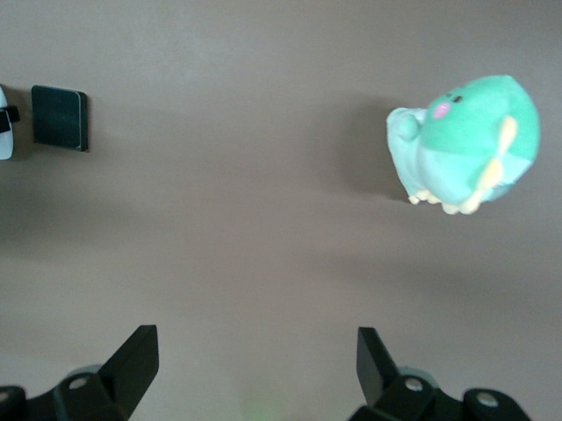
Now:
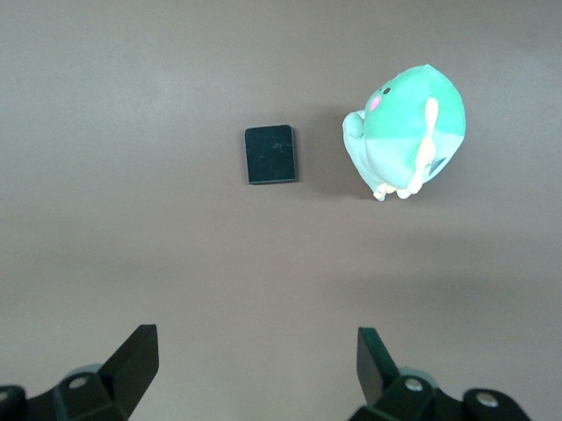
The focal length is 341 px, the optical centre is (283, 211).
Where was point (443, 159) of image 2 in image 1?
[508, 184]
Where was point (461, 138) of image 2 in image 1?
[529, 163]
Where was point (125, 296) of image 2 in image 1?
[135, 268]
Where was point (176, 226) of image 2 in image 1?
[196, 204]
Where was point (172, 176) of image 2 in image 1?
[197, 151]
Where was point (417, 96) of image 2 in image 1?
[493, 111]
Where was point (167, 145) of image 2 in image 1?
[195, 117]
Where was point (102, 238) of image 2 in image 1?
[116, 206]
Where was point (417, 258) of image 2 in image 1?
[440, 265]
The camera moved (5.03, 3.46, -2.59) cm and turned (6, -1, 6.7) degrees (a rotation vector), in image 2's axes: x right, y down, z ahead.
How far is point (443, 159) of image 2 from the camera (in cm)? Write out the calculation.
Match in image 1: (508, 184)
Lens distortion: small
Corrected for the turn = (508, 184) rotated by (-6, 1, -6.7) degrees = (512, 193)
Disparity in x = 512 - 443 = 69 px
Pixels from centre = 512 - 283 = 229 px
Depth = (focal length * move right - pixels from centre * move ahead) / disparity = (341 * 5.03 - 229 * (-2.59)) / 69 = (1715.23 - (-593.11)) / 69 = 2308.34 / 69 = 33.5 cm
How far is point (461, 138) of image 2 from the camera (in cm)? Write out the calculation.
Match in image 1: (529, 163)
Lens distortion: small
Corrected for the turn = (529, 163) rotated by (-6, 1, -6.7) degrees = (529, 170)
Disparity in x = 529 - 461 = 68 px
Pixels from centre = 529 - 283 = 246 px
Depth = (focal length * move right - pixels from centre * move ahead) / disparity = (341 * 5.03 - 246 * (-2.59)) / 68 = (1715.23 - (-637.14)) / 68 = 2352.37 / 68 = 34.6 cm
